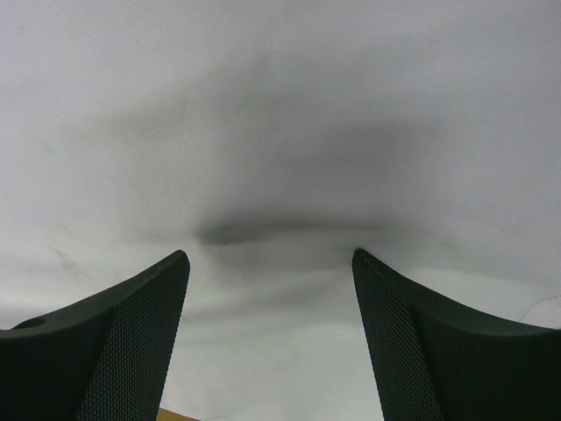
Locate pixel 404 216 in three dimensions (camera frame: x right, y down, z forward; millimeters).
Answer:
(48, 2, 136)

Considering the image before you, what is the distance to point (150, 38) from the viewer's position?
0.118 m

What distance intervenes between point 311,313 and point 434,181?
0.085m

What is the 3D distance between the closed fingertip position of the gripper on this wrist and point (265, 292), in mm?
26

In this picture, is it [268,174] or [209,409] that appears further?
[209,409]

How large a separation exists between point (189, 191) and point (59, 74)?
0.065m

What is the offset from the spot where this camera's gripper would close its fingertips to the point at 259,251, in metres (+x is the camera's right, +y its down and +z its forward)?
(-0.004, -0.002, 0.006)

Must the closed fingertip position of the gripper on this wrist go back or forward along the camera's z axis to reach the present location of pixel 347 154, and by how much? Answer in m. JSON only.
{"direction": "back", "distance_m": 0.021}

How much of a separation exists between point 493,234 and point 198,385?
185 millimetres

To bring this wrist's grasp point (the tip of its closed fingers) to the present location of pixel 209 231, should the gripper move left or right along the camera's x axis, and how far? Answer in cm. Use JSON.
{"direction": "left", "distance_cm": 2.7}

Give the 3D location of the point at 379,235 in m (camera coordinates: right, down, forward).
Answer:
(0.040, 0.010, 0.142)

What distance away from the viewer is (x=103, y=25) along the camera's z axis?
0.388 ft

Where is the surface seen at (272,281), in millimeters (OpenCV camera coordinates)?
(-5, 33, 163)

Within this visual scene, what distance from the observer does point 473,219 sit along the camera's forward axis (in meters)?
0.132

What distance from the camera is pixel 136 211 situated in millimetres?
155

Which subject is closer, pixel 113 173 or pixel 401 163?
pixel 401 163

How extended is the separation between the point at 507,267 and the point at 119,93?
0.169 metres

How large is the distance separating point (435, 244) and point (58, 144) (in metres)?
0.163

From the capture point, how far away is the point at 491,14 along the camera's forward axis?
100 millimetres

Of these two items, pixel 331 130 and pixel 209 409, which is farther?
pixel 209 409

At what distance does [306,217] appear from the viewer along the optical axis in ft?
0.470

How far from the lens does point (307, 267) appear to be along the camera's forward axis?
0.511ft

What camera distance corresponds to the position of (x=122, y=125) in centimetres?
13.6

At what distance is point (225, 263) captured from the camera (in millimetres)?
162

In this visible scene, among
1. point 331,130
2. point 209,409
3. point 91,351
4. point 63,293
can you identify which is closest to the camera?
point 91,351

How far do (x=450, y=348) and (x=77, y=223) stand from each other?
0.164 m

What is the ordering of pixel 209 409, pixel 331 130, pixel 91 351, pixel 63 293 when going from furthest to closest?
pixel 209 409, pixel 63 293, pixel 331 130, pixel 91 351
